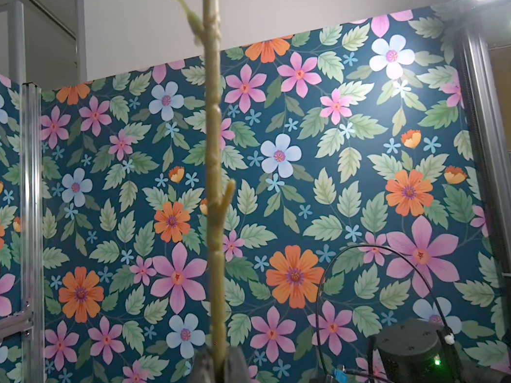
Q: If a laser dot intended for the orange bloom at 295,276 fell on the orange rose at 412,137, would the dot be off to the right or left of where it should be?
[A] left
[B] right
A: B
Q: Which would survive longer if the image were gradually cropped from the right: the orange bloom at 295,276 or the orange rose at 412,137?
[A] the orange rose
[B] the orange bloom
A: B
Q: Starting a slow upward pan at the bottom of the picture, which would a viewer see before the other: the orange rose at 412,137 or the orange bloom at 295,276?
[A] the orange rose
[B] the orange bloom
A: B
